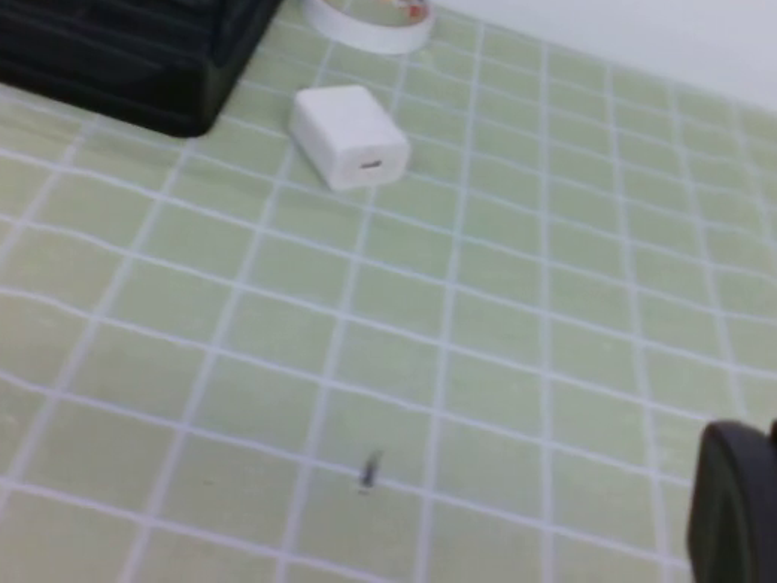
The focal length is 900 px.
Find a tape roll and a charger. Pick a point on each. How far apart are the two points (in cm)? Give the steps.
Tape roll: pixel (366, 2), depth: about 66.1 cm
Charger: pixel (349, 136), depth: about 48.3 cm
Difference across the image: about 11.9 cm
Depth difference = 66.1 - 48.3 = 17.8 cm
Distance = sqrt(difference across the image^2 + depth difference^2) = sqrt(11.9^2 + 17.8^2) = 21.4 cm
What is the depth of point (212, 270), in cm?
42.0
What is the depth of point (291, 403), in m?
0.378
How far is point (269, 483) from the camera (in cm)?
34.8
